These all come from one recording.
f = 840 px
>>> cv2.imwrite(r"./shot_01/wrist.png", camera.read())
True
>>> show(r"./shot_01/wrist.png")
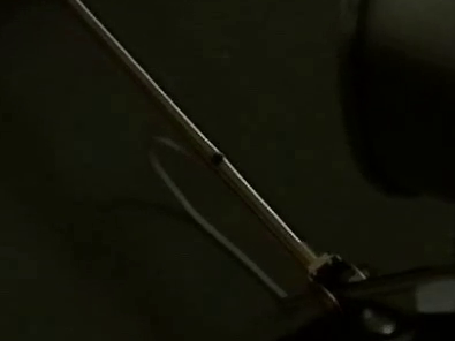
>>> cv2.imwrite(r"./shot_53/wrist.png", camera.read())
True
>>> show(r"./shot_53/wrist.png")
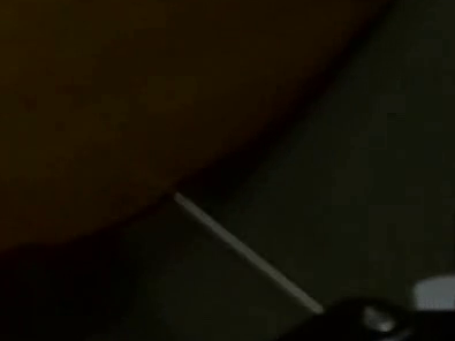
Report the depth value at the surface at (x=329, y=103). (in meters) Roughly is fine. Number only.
1.00
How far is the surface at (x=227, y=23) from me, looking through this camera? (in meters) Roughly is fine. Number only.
0.87
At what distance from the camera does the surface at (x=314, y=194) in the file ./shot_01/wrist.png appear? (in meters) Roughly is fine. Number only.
0.85
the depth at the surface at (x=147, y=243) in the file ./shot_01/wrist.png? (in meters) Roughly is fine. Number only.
0.90
